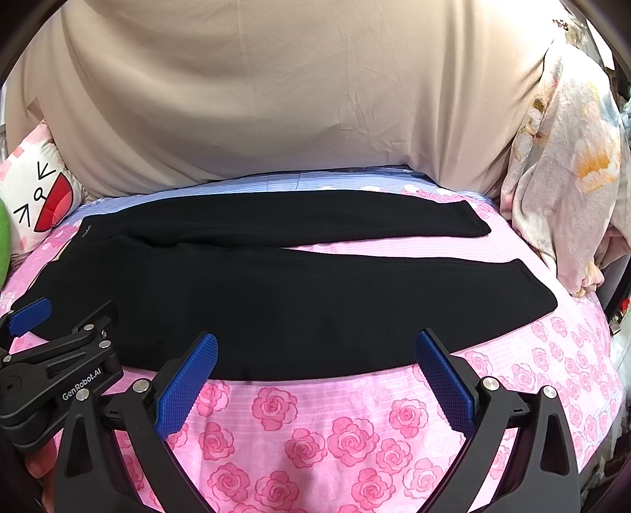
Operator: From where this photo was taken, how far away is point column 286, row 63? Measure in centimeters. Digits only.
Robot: 29.9
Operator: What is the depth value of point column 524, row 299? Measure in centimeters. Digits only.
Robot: 25.8
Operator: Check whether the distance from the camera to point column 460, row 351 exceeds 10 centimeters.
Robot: yes
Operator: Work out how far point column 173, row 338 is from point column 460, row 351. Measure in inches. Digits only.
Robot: 11.6
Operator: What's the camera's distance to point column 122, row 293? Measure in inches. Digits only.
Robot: 9.0
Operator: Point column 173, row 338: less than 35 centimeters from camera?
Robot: yes
